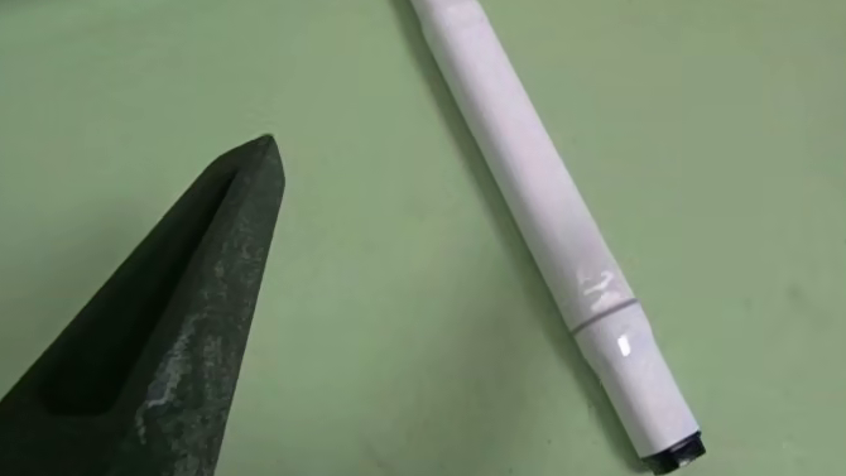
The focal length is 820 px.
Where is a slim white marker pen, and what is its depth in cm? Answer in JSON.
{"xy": [601, 311], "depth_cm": 18.1}
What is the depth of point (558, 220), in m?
0.188
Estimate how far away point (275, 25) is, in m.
0.211
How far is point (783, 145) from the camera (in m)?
0.226
